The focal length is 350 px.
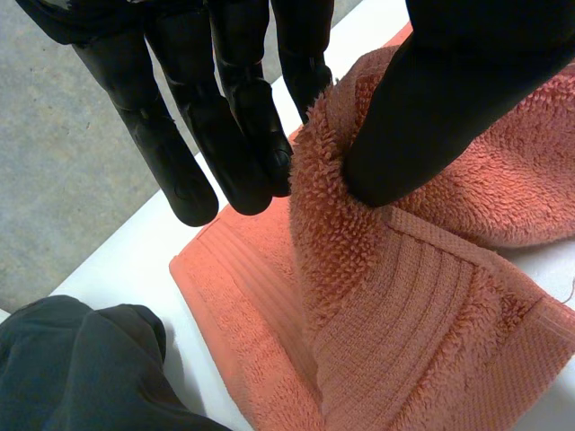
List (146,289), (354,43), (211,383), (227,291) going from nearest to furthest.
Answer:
(211,383) < (227,291) < (146,289) < (354,43)

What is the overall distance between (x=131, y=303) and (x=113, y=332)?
0.218 metres

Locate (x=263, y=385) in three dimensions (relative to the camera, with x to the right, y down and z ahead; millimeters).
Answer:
(-14, 94, 197)

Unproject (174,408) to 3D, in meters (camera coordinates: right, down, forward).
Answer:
(-0.052, 0.086, 0.159)

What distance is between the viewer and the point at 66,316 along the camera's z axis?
30.2 centimetres

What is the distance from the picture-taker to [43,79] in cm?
51.8

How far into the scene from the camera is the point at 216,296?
282 millimetres

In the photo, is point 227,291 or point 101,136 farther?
point 101,136

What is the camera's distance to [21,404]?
8.12 inches

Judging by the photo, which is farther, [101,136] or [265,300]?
[101,136]

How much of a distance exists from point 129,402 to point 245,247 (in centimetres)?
17.5

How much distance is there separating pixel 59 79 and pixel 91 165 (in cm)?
13.5

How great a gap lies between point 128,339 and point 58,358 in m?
0.092

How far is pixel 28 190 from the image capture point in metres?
0.553

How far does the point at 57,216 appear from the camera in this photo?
22.92 inches

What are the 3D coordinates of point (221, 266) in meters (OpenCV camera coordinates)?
(-0.059, 0.042, 0.310)

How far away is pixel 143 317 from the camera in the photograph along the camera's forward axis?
0.794ft

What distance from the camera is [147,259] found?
1.422 feet

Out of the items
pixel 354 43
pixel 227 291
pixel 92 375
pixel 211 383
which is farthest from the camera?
pixel 354 43

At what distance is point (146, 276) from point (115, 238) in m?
0.236

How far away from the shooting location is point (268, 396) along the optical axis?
19.0cm

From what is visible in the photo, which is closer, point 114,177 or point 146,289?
point 146,289

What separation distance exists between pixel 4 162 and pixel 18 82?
4.76 inches
